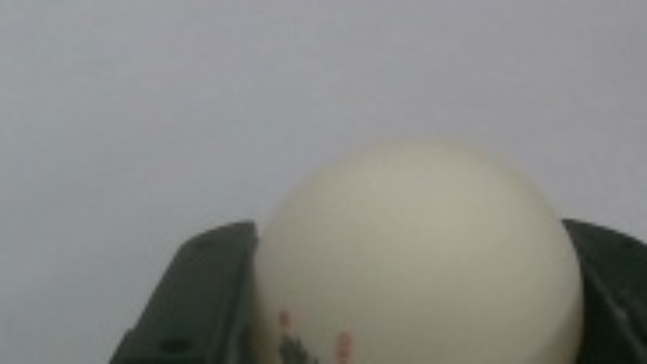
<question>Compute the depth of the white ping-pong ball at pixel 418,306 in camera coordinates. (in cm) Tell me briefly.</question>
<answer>Measured from the camera, the white ping-pong ball at pixel 418,306 is 6.4 cm away.</answer>
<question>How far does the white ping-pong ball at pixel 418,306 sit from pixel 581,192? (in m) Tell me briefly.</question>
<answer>The Euclidean distance from pixel 581,192 to the white ping-pong ball at pixel 418,306 measures 0.236 m.</answer>
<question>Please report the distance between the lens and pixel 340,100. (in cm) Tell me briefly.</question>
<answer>From the lens, pixel 340,100 is about 29.2 cm away.</answer>
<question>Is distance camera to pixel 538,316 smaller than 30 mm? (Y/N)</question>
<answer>N</answer>
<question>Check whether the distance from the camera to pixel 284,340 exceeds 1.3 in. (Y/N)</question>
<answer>Y</answer>
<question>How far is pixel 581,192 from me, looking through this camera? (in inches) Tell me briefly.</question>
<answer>From where the picture was taken, pixel 581,192 is about 11.1 in away.</answer>
